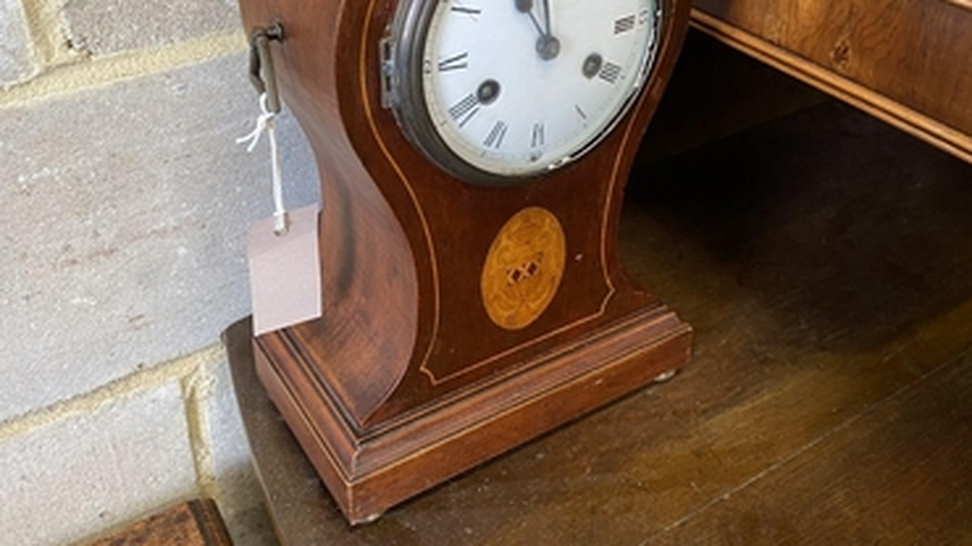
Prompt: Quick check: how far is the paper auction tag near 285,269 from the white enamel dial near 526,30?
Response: 0.156 m

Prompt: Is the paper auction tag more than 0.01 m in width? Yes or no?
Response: yes

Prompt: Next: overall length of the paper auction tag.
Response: 0.053 m

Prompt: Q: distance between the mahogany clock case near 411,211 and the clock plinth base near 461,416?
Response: 0.102 m

